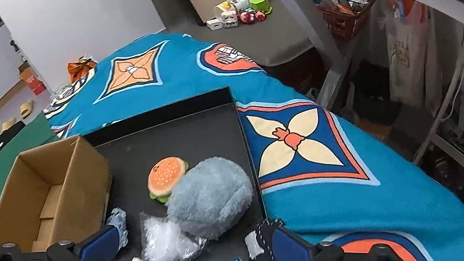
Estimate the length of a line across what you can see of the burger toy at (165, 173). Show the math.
Real size ~ 6.4 cm
Edges: (150, 198), (177, 157)
Size in pixels = sqrt((177 - 150)**2 + (198 - 157)**2) = 49 px
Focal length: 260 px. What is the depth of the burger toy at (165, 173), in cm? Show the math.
Depth = focal length * real size / size in pixels = 260 * 6.4 / 49 = 34.0 cm
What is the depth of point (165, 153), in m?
0.381
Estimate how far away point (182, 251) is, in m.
0.263
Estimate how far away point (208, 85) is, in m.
0.448
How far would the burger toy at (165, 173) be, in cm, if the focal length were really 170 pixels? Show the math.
Depth = focal length * real size / size in pixels = 170 * 6.4 / 49 = 22.2 cm
